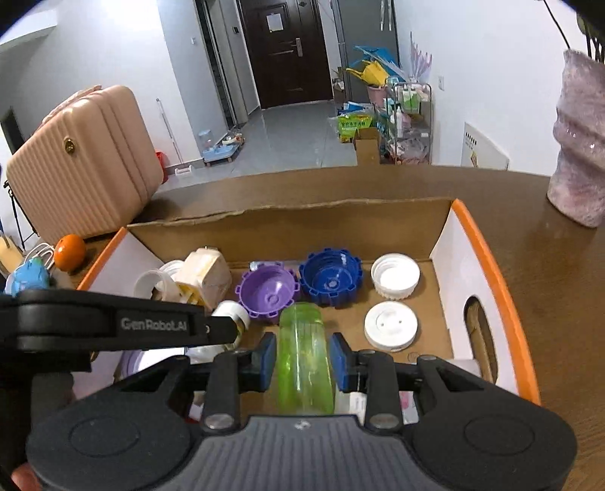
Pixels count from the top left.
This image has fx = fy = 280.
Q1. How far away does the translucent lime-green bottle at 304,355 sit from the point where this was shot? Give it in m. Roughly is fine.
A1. The camera sees the translucent lime-green bottle at 304,355 at a depth of 0.14 m.

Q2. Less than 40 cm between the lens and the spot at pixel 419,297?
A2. yes

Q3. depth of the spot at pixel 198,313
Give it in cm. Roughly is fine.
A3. The spot at pixel 198,313 sits 11 cm from the camera.

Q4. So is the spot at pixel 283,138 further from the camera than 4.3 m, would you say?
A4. no

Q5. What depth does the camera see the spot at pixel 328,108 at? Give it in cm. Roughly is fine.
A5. In camera coordinates, the spot at pixel 328,108 has a depth of 344 cm.

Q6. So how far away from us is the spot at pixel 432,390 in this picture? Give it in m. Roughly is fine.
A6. The distance between the lens and the spot at pixel 432,390 is 0.07 m.

